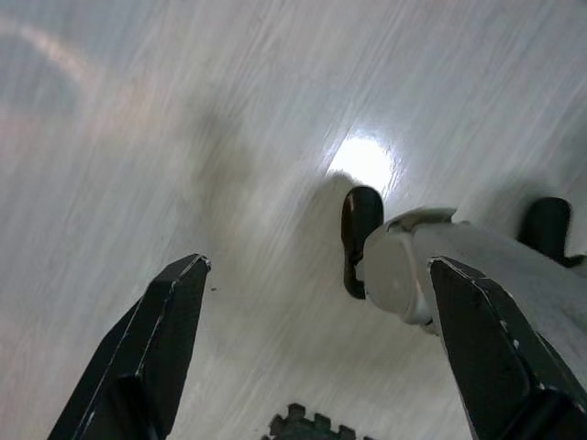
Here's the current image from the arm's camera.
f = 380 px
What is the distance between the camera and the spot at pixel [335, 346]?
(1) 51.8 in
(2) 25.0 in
(2) 25.0 in
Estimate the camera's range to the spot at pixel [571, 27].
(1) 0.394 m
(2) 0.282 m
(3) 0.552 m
(3) 0.552 m
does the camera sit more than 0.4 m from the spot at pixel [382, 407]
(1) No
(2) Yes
(2) Yes
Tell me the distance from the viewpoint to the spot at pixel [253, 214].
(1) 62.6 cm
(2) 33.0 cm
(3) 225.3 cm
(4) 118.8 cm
(1) 62.6 cm
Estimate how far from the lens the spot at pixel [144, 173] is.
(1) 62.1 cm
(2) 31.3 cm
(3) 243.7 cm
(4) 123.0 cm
(1) 62.1 cm
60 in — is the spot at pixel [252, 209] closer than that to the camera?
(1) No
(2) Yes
(2) Yes
